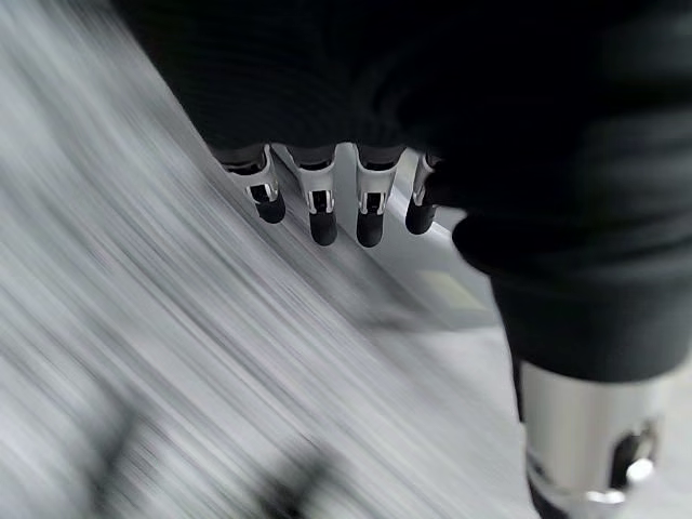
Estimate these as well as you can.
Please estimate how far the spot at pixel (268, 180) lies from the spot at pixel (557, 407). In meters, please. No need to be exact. 0.16 meters
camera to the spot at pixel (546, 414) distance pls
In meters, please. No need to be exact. 0.07 meters
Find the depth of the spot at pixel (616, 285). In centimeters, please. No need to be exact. 5 centimeters
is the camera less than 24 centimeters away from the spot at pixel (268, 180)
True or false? true
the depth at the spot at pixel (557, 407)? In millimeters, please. 71 millimeters
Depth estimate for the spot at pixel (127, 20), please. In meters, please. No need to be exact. 0.06 meters
